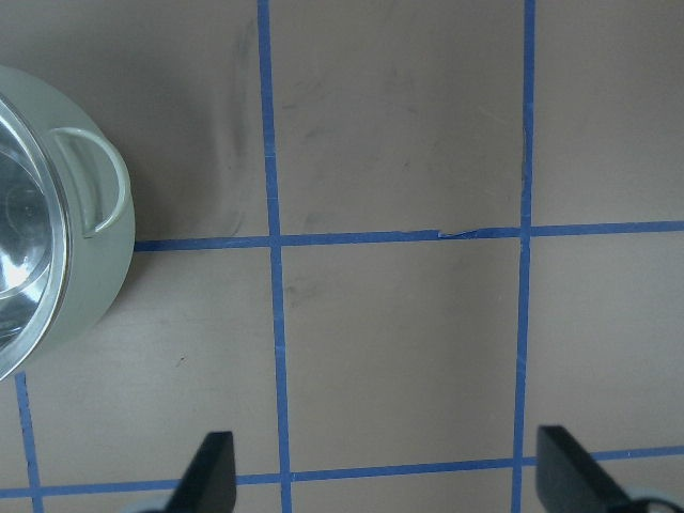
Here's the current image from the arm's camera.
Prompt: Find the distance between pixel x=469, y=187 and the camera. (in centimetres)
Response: 46 cm

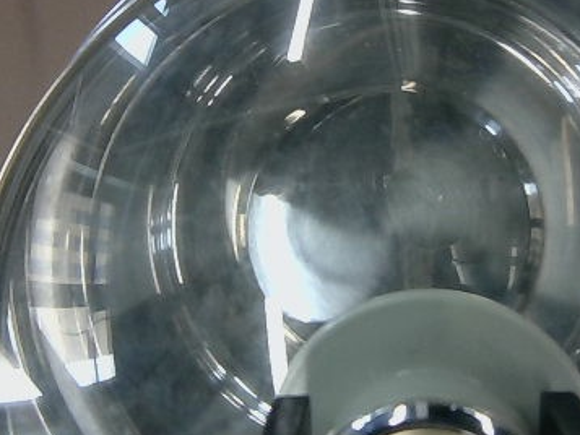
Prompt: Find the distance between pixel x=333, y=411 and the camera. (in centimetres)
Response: 15 cm

